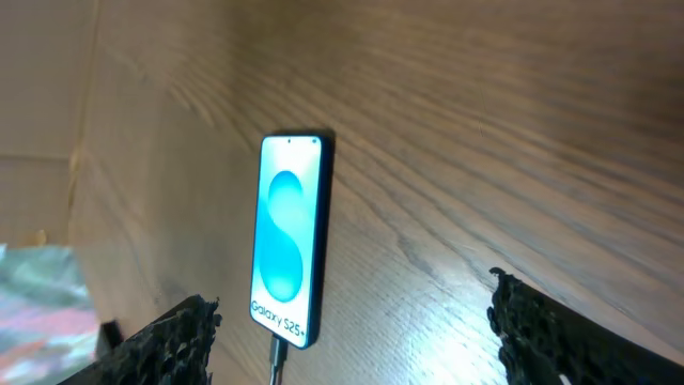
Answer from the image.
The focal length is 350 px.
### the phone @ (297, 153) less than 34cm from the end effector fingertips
Yes.

